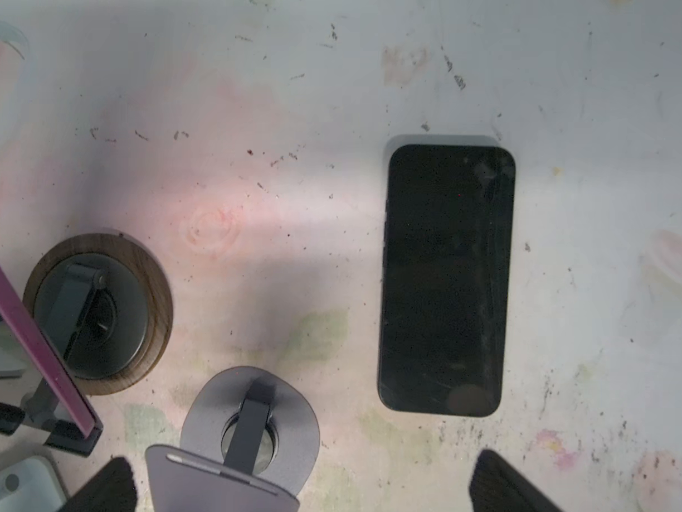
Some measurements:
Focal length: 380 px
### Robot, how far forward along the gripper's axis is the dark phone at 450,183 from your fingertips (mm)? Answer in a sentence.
Along the tool axis, the dark phone at 450,183 sits beyond the tool tip by 154mm.

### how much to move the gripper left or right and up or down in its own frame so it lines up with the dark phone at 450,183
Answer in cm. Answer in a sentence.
To line the gripper up with the dark phone at 450,183 in its own frame, it should move 9.0cm right and 2.4cm up.

